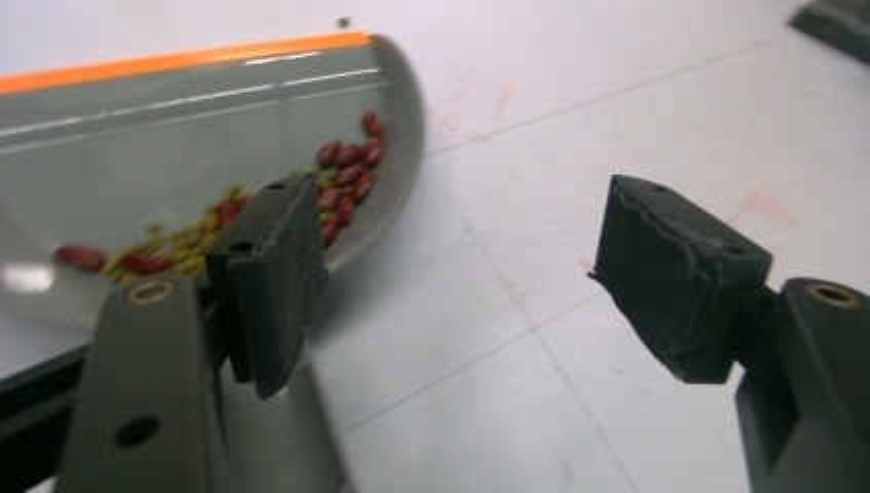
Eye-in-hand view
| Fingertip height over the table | 6.9 cm |
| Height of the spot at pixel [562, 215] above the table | 0.0 cm |
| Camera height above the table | 16.0 cm |
